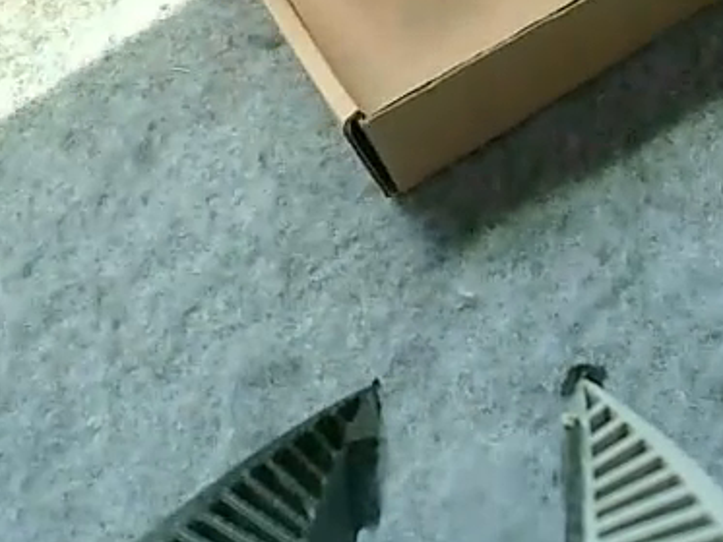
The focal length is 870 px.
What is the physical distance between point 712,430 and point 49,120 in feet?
0.73

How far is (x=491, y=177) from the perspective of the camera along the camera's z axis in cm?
23.5

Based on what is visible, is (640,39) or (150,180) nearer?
(640,39)

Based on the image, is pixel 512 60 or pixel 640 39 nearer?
pixel 512 60

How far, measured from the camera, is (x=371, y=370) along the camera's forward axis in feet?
0.74

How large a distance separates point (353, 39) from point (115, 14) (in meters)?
0.09

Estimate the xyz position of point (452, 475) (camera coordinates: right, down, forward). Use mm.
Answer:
(22, 50, 211)

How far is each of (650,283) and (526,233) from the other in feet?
0.11

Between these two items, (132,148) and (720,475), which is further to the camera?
(132,148)

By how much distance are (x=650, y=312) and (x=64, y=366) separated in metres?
0.16

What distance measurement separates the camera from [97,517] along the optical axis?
0.24 m

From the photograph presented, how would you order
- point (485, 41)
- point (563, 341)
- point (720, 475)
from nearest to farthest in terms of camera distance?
point (720, 475) < point (563, 341) < point (485, 41)

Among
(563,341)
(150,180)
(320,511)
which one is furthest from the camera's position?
(150,180)

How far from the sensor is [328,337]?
0.767 ft

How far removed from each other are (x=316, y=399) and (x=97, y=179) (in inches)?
4.12

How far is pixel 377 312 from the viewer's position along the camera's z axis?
9.12 inches

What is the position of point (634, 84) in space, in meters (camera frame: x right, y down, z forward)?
(0.073, -0.050, 0.232)

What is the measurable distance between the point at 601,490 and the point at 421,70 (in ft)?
0.56

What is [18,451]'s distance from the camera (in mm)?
250

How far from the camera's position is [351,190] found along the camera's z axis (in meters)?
0.25

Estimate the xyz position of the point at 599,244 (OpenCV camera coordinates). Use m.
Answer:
(0.061, -0.007, 0.220)

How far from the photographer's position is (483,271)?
22.7 centimetres

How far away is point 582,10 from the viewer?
0.668 feet
